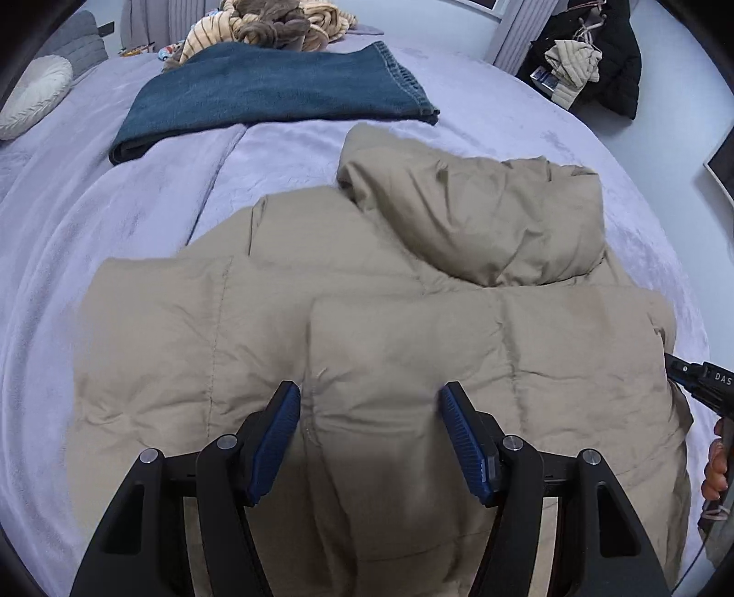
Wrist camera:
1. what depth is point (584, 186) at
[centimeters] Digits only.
18.1
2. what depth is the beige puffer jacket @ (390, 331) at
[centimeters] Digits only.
12.7
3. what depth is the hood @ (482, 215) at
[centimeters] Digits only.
16.0
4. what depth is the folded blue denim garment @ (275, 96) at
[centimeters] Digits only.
25.5
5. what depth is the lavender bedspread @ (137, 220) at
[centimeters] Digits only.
16.7
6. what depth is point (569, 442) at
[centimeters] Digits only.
11.5
